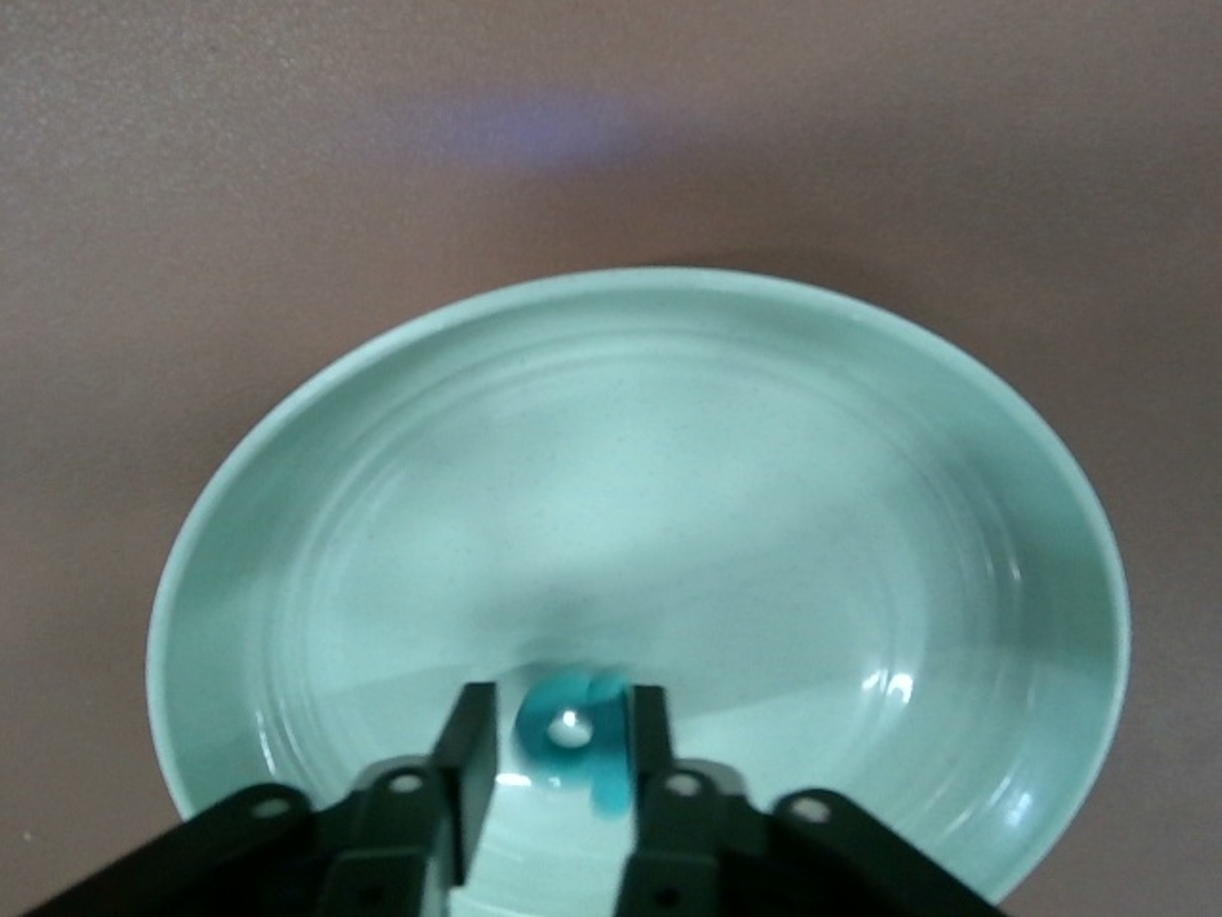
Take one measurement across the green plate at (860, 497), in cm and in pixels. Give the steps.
Real size ≈ 18.1 cm
Edge pixels: (152, 608), (1124, 575)
Size in pixels = √((1124 − 152)² + (608 − 575)²) = 973 px
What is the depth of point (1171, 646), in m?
0.180
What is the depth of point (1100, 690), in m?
0.150
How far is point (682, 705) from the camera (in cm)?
17.8
